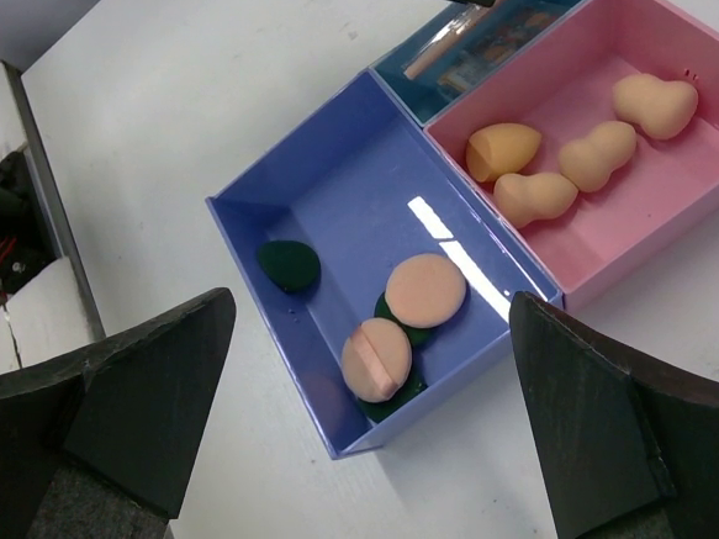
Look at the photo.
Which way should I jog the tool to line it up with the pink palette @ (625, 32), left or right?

Confirmed: right.

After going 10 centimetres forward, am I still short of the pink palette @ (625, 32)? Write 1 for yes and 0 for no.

1

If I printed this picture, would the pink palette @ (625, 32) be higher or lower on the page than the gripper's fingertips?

The pink palette @ (625, 32) is higher in the picture.

